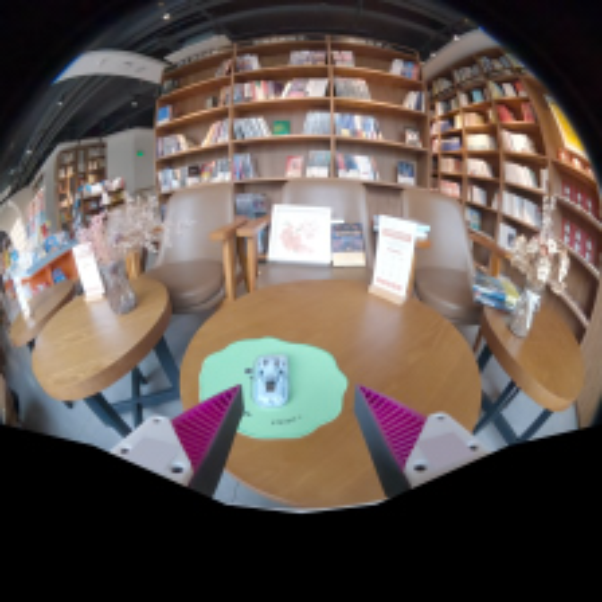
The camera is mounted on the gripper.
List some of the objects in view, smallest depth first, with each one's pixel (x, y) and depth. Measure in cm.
- light blue toy car: [270, 374], 36.3 cm
- green placemat: [318, 382], 37.5 cm
- round wooden side table: [407, 353], 43.0 cm
- glass vase: [122, 299], 51.6 cm
- white sign stand: [396, 240], 55.0 cm
- brown leather chair: [197, 270], 107.8 cm
- brown leather chair: [444, 270], 108.7 cm
- dark book: [345, 237], 110.2 cm
- white framed picture: [299, 232], 111.9 cm
- brown leather chair: [345, 197], 113.7 cm
- dark book: [407, 170], 176.3 cm

